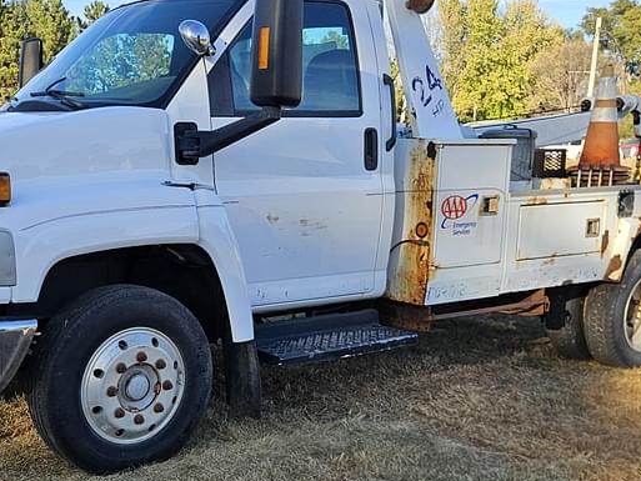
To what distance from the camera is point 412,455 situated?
4.51 meters

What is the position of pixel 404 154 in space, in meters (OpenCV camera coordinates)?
(0.47, -0.49, 5.26)

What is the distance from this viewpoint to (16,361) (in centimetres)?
367

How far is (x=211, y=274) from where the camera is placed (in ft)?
14.6

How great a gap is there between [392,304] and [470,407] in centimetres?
79

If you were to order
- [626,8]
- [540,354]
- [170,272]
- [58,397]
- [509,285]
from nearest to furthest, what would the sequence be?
[58,397], [170,272], [509,285], [540,354], [626,8]

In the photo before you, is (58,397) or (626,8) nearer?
(58,397)

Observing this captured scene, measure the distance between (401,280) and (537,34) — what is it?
29.9 metres

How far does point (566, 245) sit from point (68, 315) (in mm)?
3505

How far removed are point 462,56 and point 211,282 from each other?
25.9 meters

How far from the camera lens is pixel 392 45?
538 centimetres

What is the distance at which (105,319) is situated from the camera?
12.9ft

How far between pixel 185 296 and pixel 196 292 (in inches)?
2.9

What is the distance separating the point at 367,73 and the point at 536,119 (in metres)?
2.19

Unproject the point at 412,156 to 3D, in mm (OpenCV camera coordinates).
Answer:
(513, -468, 5238)

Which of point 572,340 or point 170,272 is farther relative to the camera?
point 572,340

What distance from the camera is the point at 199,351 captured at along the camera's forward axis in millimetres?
4235

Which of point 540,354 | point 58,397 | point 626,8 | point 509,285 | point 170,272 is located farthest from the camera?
point 626,8

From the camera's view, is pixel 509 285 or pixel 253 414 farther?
pixel 509 285

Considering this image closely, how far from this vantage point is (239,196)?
179 inches

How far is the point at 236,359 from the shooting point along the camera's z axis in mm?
4548

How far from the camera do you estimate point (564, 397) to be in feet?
19.3

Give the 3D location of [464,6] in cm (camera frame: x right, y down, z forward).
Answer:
(454, -749, 3039)
